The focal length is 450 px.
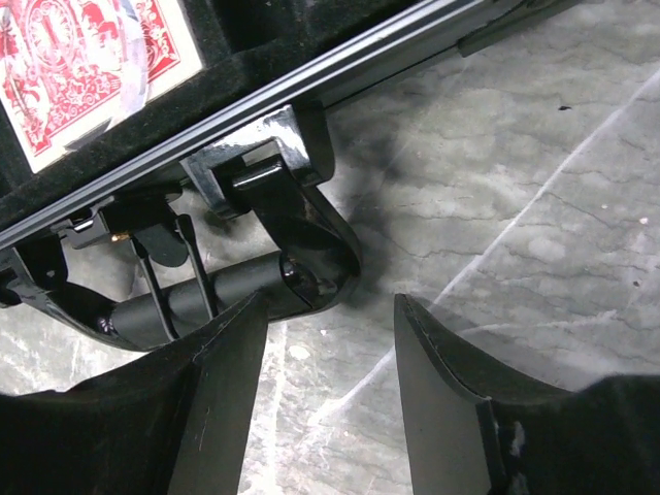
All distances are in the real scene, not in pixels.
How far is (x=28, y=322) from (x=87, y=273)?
66 millimetres

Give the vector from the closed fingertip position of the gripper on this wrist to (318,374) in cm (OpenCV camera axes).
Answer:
(-0.4, 3.2, 2.7)

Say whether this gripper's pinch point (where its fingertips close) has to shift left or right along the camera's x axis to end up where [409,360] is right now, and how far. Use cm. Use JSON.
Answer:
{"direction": "right", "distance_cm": 2.0}

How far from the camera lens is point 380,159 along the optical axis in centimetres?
14.3

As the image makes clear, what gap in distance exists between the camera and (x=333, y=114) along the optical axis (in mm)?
146

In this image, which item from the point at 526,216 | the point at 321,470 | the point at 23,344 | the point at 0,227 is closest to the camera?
the point at 526,216

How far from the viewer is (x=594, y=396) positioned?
0.03 m

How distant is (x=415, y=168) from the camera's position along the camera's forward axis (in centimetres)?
13.9

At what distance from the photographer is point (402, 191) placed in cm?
14.3

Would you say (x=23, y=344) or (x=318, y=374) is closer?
(x=318, y=374)

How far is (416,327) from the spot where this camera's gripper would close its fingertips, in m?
0.05

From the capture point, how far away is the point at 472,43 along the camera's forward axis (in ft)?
0.40

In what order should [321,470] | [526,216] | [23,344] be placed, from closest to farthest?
[526,216] → [321,470] → [23,344]

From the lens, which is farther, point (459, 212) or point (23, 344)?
point (23, 344)

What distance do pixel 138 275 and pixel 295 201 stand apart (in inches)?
4.52

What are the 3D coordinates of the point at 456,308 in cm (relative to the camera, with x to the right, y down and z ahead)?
(4.2, 2.0, 14.6)

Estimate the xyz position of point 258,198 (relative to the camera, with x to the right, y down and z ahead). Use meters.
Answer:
(-0.019, -0.013, 0.121)

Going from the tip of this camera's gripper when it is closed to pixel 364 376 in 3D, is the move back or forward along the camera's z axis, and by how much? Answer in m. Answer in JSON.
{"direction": "forward", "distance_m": 0.019}

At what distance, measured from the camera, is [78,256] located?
8.57 inches

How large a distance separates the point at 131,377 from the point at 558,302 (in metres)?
0.12

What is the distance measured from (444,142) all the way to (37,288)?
0.510 ft

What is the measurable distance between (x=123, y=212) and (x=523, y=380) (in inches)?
4.79

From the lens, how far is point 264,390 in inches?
7.52

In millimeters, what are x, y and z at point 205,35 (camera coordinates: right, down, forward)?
(-35, -60, 128)

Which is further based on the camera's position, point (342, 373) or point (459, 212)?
point (342, 373)

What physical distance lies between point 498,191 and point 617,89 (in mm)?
39

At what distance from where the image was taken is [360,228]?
15.2 cm
